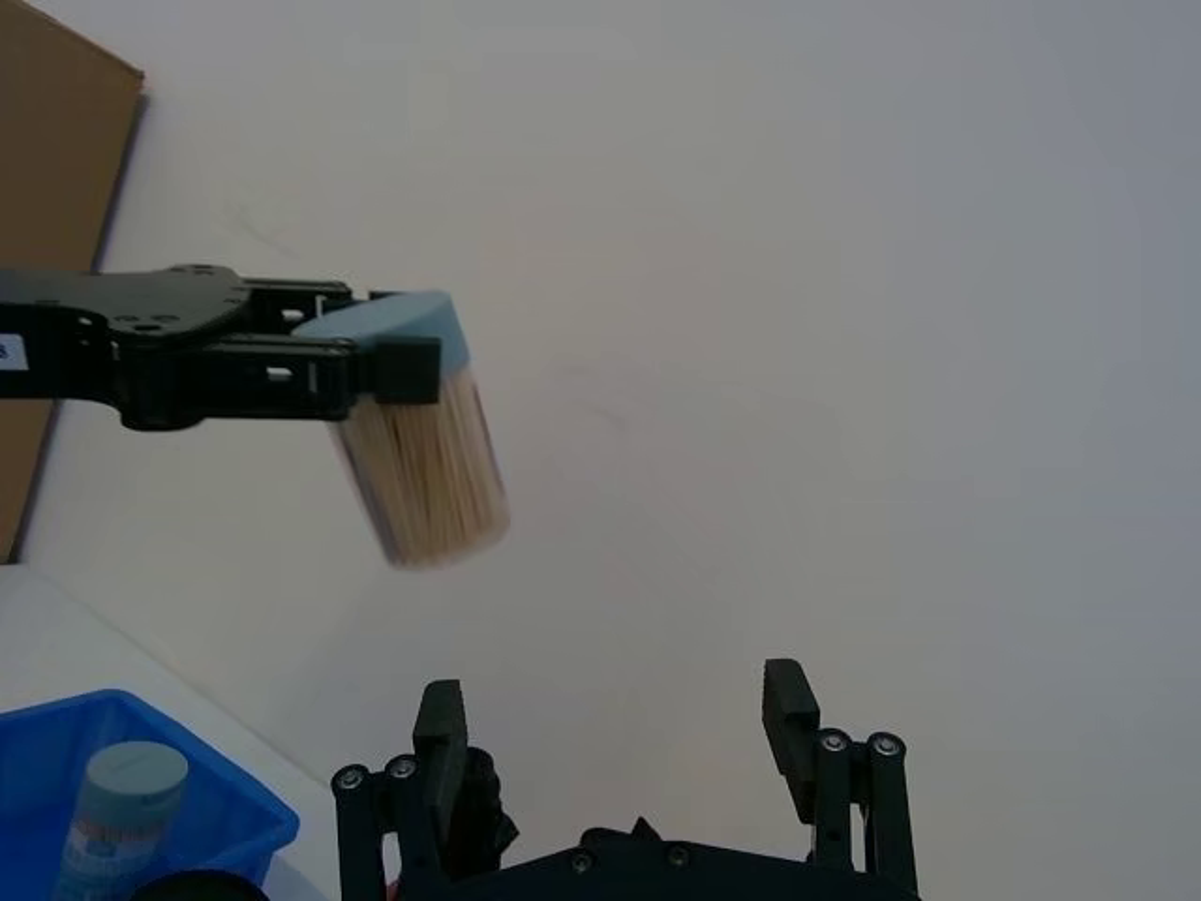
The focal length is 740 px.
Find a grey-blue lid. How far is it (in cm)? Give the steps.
Location: (136, 779)
Edge pixels: (85, 772), (181, 796)
Size in the image = √((181 - 85)² + (796 - 772)²) = 99 px
Real size ≈ 5.0 cm
Depth = focal length × real size / size in the image = 740 × 5.0 / 99 = 37.4 cm
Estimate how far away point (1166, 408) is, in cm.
36.6
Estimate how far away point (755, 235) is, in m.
0.464
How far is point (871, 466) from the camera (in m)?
0.424
